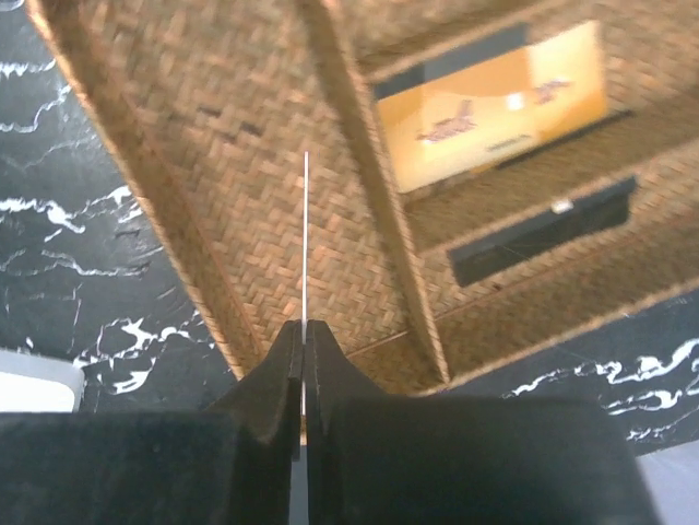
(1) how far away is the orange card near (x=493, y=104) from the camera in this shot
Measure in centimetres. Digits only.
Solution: 26.7
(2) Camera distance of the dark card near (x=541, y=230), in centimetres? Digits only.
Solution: 30.1
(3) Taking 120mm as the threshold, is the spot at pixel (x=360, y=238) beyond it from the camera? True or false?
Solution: true
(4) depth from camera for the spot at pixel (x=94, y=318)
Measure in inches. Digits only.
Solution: 10.8
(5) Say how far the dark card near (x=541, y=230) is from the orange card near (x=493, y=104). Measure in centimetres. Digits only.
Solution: 8.5
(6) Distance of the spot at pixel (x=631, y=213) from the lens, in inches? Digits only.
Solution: 12.3
